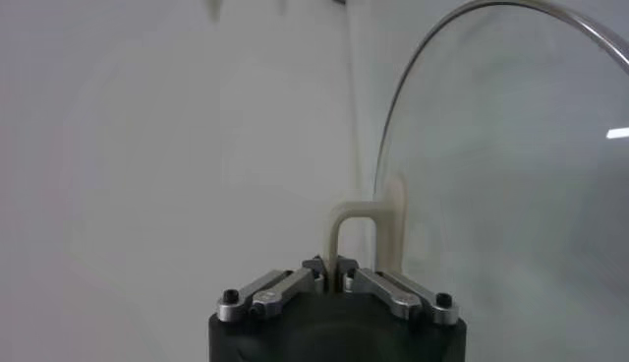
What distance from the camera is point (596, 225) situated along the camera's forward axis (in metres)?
0.155

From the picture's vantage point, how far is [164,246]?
1.867 ft

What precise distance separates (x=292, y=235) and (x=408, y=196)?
267 mm

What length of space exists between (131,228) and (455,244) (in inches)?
20.82

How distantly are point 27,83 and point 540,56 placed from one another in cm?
73.0

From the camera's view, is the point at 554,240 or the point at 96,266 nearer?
the point at 554,240

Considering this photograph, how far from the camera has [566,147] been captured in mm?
167

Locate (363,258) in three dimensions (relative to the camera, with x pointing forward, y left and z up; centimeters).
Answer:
(59.4, -8.7, -13.9)

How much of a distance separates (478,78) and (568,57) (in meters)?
0.073

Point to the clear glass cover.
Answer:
(512, 167)

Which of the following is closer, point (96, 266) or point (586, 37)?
point (586, 37)

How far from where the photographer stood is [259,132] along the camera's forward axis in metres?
0.575

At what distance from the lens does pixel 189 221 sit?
57.1cm

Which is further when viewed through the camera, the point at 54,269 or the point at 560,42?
the point at 54,269

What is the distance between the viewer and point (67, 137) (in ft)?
1.812

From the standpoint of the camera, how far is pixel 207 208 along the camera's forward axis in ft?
1.878

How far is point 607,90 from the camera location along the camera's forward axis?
143mm

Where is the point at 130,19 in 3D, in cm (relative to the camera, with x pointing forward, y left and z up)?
(55.4, 32.2, 28.2)
